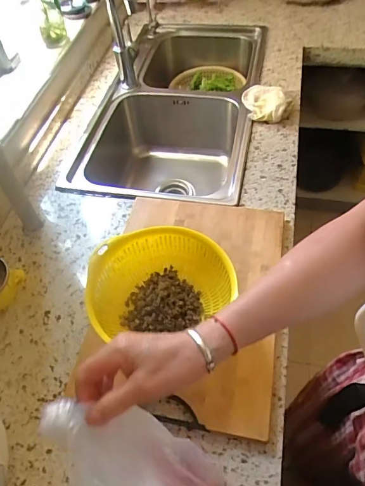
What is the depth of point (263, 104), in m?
0.915
